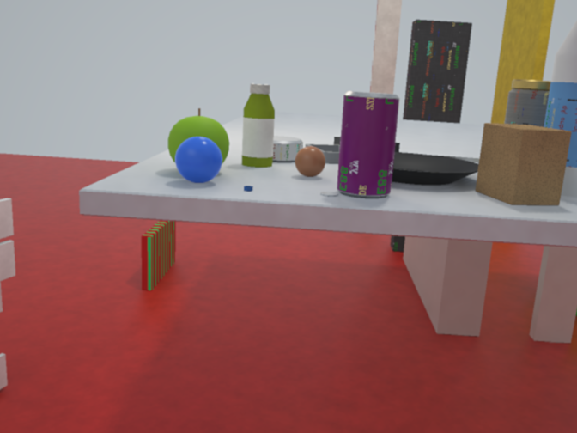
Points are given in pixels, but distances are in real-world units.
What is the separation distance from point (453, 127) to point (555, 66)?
4.098 feet

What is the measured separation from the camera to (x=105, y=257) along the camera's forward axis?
2662mm

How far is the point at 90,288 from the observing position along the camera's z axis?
2.283 meters

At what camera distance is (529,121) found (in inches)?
33.88

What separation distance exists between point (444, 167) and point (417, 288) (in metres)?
1.611

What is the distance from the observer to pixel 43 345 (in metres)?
1.800

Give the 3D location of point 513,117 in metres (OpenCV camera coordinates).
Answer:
(0.351, -0.154, 0.876)

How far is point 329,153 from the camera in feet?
3.059

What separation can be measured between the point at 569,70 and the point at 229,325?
150.9cm

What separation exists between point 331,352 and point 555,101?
49.47 inches

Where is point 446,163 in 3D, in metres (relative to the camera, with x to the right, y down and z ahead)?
(0.250, -0.084, 0.897)

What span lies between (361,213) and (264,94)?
0.999ft

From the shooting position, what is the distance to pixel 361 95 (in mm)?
644

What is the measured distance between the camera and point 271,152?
867 millimetres

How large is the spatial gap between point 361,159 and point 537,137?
0.213 meters

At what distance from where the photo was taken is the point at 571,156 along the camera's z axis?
2.472ft

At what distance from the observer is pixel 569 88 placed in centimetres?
74.1

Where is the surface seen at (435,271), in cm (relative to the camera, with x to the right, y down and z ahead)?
(54.6, 20.2, 209.8)
